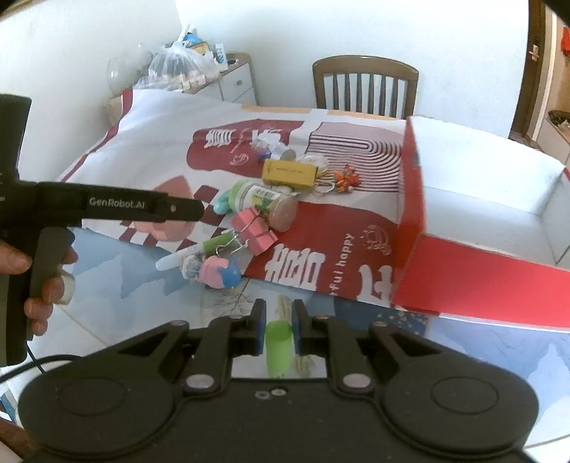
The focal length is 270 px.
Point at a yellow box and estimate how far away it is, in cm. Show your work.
Location: (278, 172)
Opposite edges: (262, 169), (315, 177)
Apparent span = √((315 - 262)² + (177 - 169)²) = 54 px
Actual span ≈ 7.1 cm
Depth = focal length × actual span / apparent span = 270 × 7.1 / 54 = 35.5 cm
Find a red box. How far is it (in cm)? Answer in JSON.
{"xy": [483, 235], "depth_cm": 27.5}
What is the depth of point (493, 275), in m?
0.159
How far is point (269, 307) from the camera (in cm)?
26.4
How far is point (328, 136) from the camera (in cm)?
43.2
